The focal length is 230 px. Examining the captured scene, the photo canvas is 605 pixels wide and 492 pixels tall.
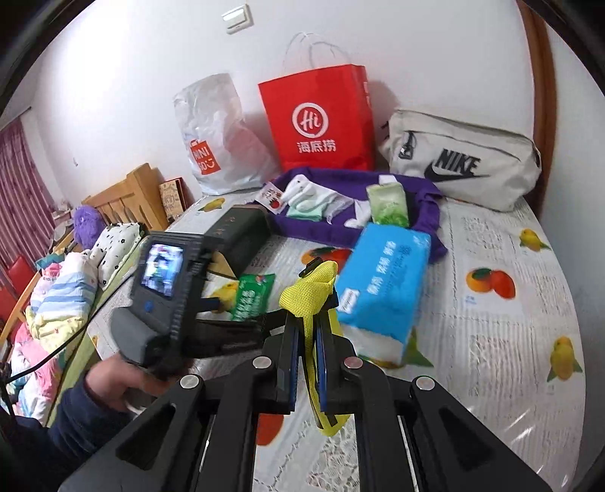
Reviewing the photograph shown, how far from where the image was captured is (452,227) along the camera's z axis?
1.124 feet

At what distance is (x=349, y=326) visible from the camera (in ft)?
0.66

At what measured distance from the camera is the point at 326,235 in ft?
1.19

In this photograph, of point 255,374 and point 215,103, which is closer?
point 255,374

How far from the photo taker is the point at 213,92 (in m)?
0.41

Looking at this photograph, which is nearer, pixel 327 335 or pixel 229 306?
pixel 327 335

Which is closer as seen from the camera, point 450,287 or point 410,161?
point 450,287

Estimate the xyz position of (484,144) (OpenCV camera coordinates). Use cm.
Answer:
(34.4, -21.9, 31.4)

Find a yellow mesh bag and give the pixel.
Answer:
(308, 293)

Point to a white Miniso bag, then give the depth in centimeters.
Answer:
(216,144), 48.0 centimeters

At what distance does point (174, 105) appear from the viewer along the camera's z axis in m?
0.42

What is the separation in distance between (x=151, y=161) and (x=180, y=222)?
24.22 inches

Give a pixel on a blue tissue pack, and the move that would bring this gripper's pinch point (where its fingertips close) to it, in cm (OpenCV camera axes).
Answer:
(382,280), offset (7.4, -1.4, 9.5)

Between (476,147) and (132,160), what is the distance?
55.24 inches

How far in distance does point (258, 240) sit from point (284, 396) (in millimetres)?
340

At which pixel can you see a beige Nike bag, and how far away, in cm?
(465,163), 34.5 cm

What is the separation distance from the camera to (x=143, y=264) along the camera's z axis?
0.19 meters

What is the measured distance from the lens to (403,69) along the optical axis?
0.39 meters

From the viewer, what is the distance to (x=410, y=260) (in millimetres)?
236

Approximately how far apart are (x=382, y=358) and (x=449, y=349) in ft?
0.26

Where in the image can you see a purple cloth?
(424,227)

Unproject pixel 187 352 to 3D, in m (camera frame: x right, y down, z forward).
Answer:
(-0.096, 0.076, 0.158)

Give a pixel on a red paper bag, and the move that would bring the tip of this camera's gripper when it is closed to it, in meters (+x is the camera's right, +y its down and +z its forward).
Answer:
[321, 121], offset (0.031, -0.332, 0.316)
